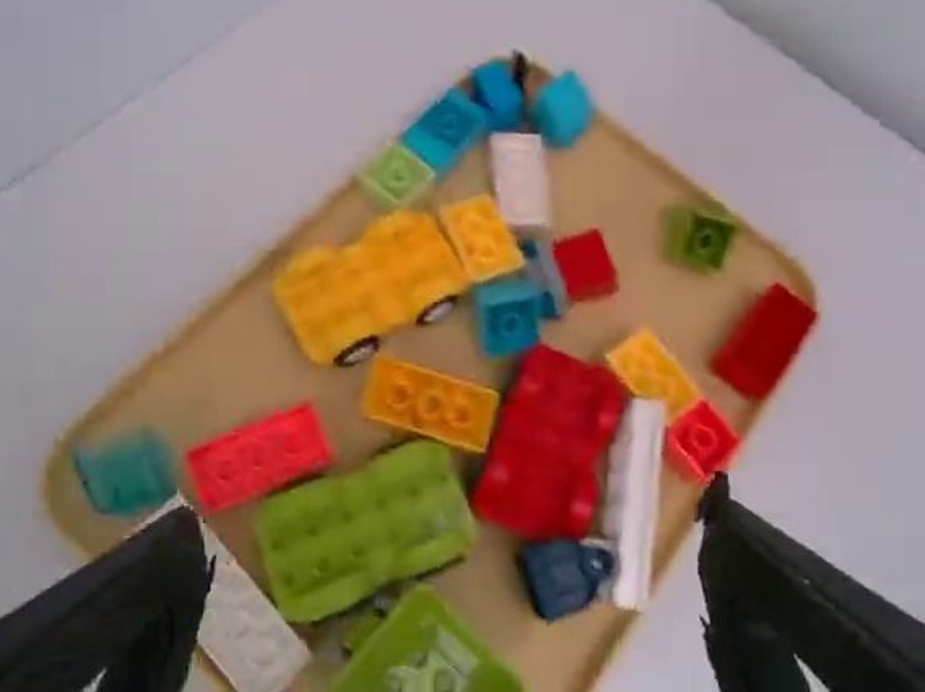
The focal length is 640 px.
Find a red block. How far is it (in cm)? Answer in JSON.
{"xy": [283, 447], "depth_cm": 31.1}
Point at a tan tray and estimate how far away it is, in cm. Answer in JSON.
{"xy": [233, 367], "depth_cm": 33.5}
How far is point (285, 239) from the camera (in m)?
0.358
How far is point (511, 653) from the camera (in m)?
0.304
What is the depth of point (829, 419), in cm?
37.5
